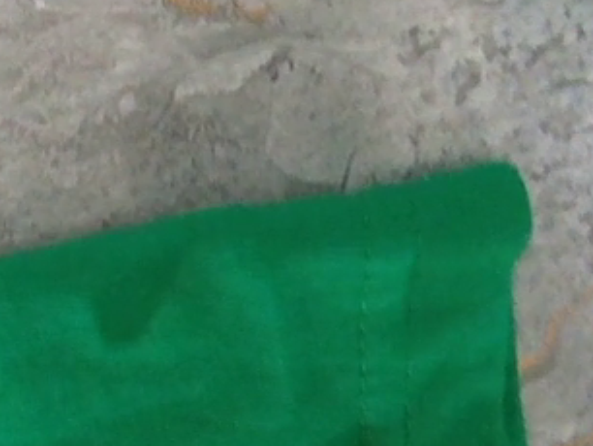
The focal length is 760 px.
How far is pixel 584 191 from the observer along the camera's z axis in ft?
0.36

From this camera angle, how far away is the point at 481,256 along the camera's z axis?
0.11 meters

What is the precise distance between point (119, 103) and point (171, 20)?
0.52 inches

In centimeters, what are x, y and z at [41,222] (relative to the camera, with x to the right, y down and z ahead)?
(-3.6, 0.0, 10.4)

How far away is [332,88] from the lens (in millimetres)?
105

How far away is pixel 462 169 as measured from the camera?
10.8cm

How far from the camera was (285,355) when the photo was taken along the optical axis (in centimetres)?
10.5

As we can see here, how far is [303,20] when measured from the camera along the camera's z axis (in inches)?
4.07

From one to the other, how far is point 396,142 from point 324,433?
0.137 feet

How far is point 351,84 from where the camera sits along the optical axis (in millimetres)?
105

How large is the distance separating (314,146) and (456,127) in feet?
0.06

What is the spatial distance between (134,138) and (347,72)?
30 millimetres

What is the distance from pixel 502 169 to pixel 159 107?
47 mm

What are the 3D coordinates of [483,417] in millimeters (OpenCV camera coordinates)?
(26, 27, 110)

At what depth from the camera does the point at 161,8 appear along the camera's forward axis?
0.333 feet

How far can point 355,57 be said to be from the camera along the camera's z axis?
0.10 m

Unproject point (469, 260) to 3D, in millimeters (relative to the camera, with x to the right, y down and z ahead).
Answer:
(23, 5, 105)

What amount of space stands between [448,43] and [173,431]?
0.07 meters
